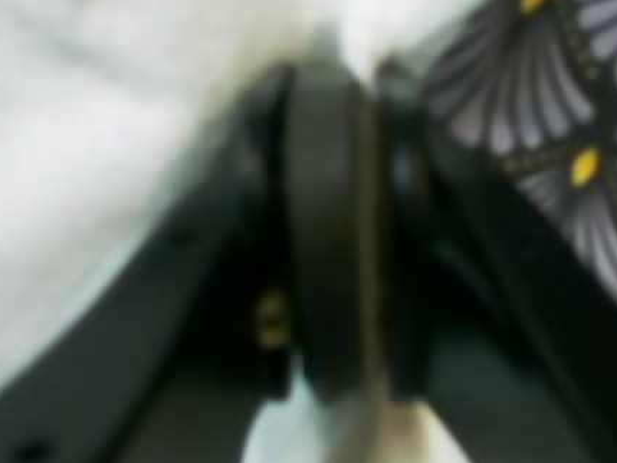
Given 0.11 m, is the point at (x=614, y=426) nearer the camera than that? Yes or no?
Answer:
Yes.
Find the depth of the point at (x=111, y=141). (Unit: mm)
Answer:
Around 105 mm.
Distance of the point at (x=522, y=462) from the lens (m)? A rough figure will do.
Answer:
Around 0.07 m.
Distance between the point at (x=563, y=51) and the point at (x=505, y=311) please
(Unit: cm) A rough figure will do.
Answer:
Around 6 cm.
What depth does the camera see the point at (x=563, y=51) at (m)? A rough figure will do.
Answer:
Around 0.11 m.
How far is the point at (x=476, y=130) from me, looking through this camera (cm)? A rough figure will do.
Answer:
Around 11 cm.
